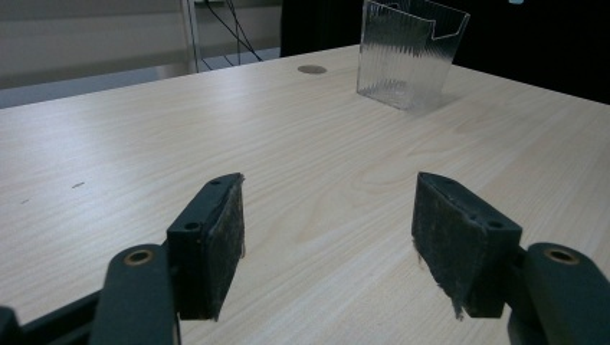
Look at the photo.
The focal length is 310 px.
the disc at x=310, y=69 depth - 516 mm.
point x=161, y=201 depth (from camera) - 227 mm.
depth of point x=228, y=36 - 1636 mm.
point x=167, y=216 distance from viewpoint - 215 mm.
